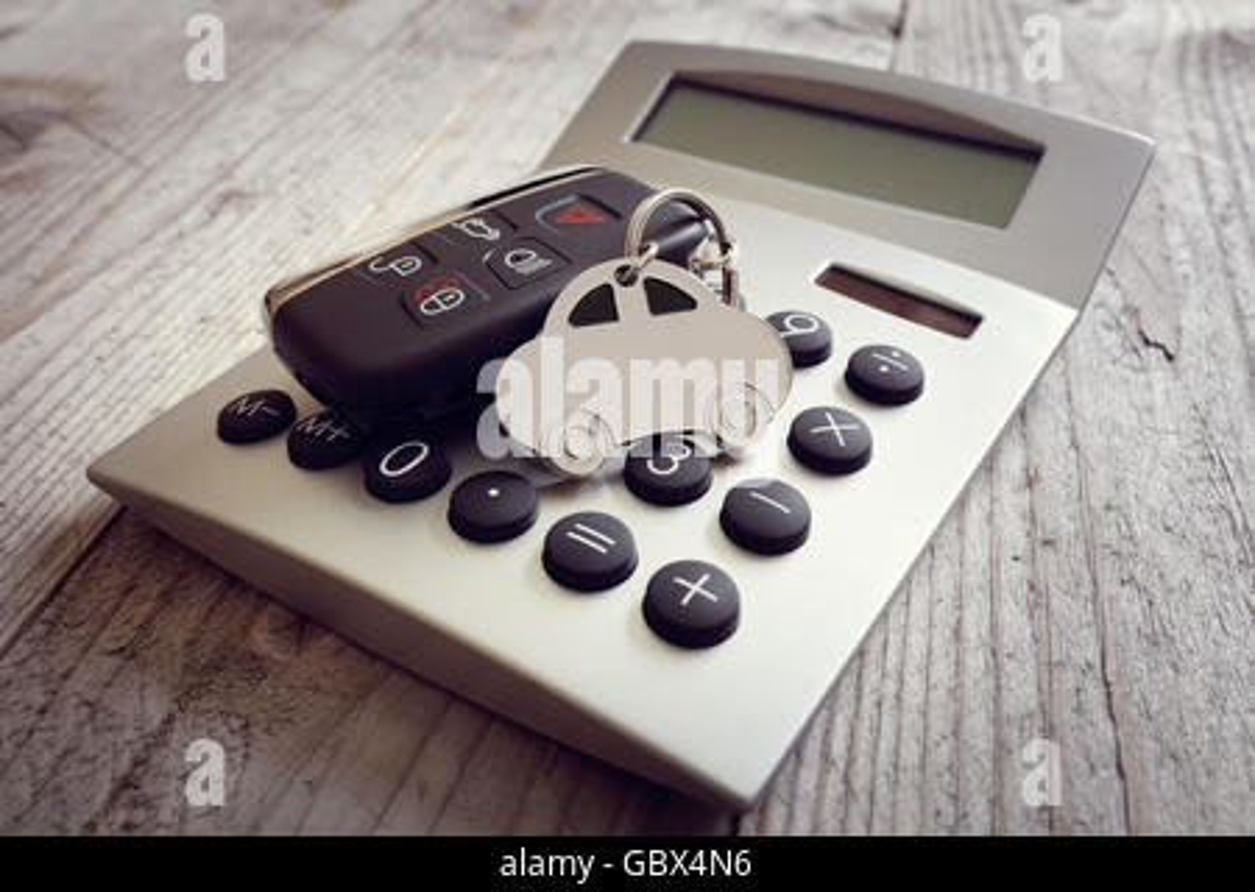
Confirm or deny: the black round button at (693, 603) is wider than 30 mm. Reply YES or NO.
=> NO
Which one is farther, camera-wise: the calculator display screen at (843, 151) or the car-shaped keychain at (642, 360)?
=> the calculator display screen
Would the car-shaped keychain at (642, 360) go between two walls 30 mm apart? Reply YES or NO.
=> NO
